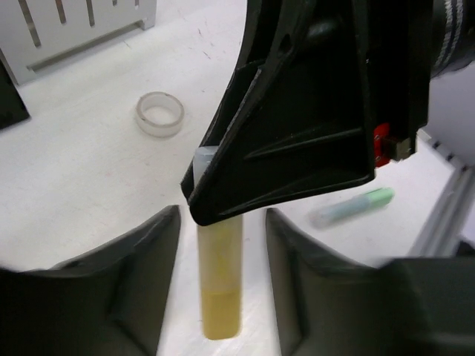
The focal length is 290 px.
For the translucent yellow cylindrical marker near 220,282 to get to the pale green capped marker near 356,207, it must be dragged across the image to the right.
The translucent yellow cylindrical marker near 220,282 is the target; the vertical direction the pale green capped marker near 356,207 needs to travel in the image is down.
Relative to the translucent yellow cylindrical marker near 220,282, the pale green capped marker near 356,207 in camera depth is farther.
